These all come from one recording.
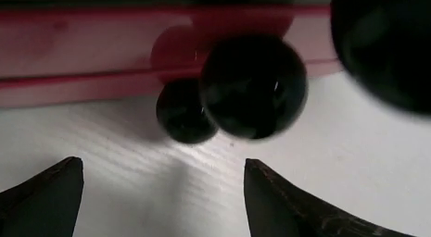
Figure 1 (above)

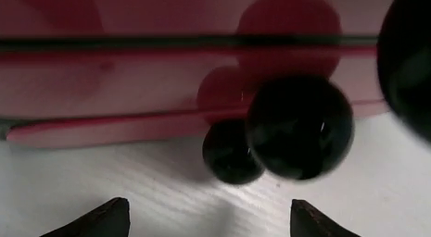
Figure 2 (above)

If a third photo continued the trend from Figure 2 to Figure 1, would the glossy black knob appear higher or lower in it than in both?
Higher

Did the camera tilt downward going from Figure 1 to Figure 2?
No

